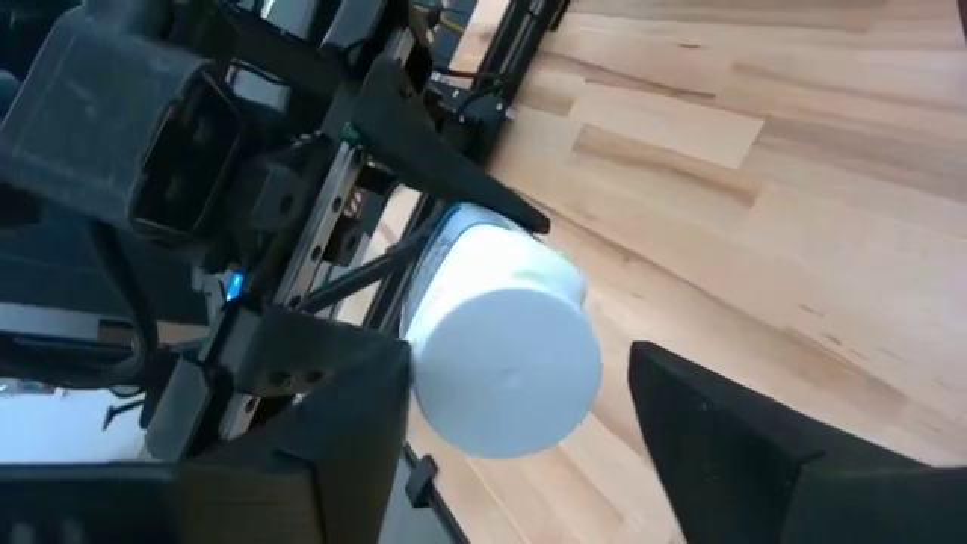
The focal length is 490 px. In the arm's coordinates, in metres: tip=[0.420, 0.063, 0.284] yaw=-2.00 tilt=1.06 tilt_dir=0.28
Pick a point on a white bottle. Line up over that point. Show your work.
White bottle: at (494, 325)
Spot straight below the gripper: (527, 358)
Gap right in the image ≈ 0.003 m
Gap up in the image ≈ 0.005 m
Image right, in the arm's axes = (cos(yaw), sin(yaw)) = (cos(-2.00), sin(-2.00)) = (-0.416, -0.909)
Image up, in the arm's axes = (-sin(yaw), cos(yaw)) = (0.909, -0.416)
Move = gap right × image right + gap up × image up = 0.003 × (-0.416, -0.909) + 0.005 × (0.909, -0.416) = (0.003, -0.005) m
Goal = tip + move = (0.420, 0.063) + (0.003, -0.005) = (0.423, 0.058) m
Distance to move = √(0.003² + (-0.005)²) = 0.006 m
Lined up before the move (within 0.02 m)? 0.006 < 0.02, so yes
